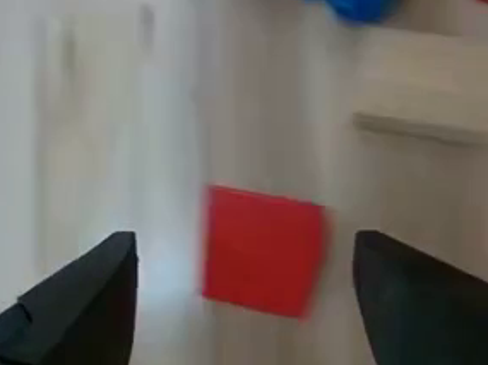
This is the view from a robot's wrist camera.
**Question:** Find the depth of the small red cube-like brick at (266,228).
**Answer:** Approximately 145 mm.

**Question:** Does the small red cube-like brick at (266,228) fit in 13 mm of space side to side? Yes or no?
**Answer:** No.

